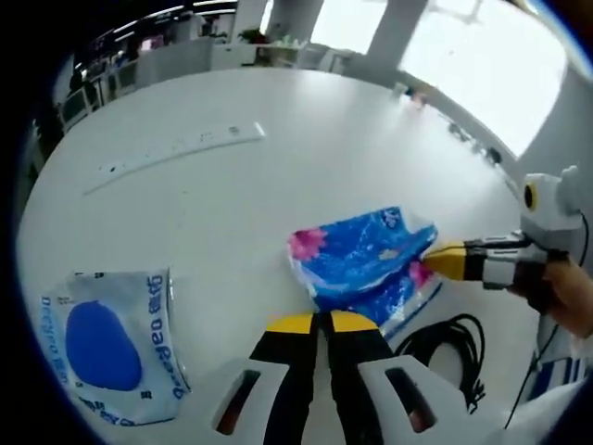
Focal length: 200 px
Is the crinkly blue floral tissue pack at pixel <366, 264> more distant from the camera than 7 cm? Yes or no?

Yes

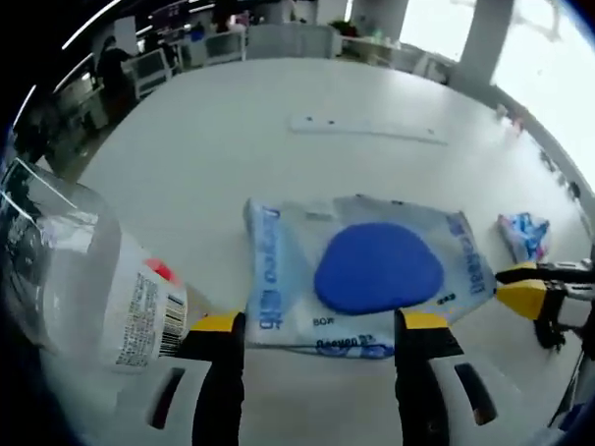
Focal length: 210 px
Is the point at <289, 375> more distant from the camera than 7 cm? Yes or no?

Yes

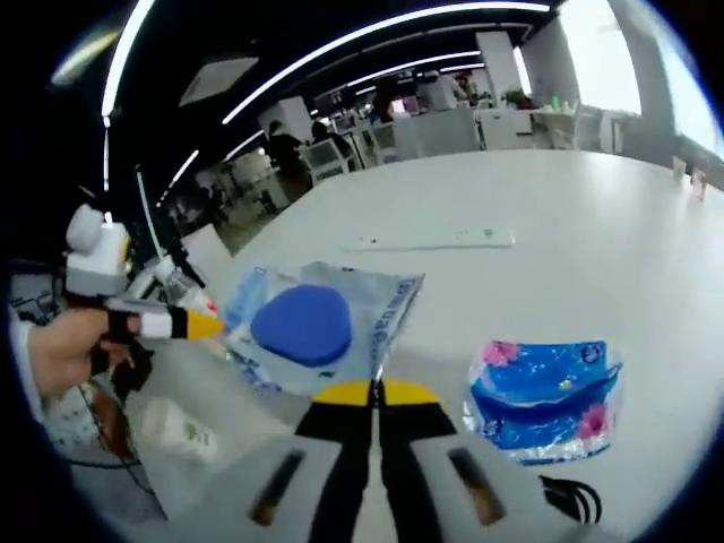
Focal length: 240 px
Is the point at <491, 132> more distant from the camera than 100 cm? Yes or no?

Yes

